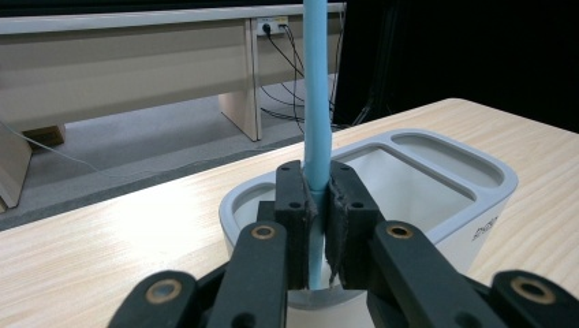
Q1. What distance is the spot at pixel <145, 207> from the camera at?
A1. 0.303 m

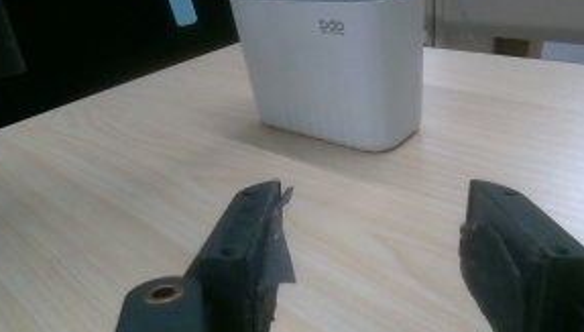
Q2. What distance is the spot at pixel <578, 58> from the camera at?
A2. 1.652 m

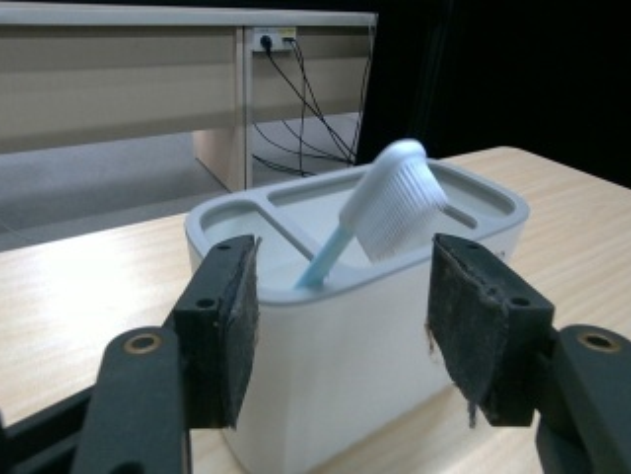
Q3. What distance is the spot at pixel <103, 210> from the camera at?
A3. 1.643 m

